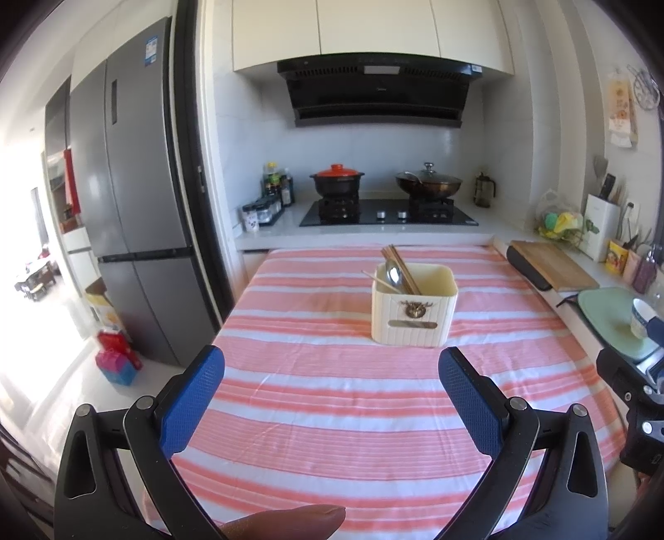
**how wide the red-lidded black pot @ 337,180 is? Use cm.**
My estimate is 20.0 centimeters.

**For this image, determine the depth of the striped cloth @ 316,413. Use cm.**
Estimated at 37.2 centimeters.

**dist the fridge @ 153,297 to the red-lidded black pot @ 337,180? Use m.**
Looks like 1.072 meters.

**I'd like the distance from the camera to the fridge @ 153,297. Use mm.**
Its depth is about 1087 millimeters.

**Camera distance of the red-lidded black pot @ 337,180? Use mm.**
1050 millimeters.

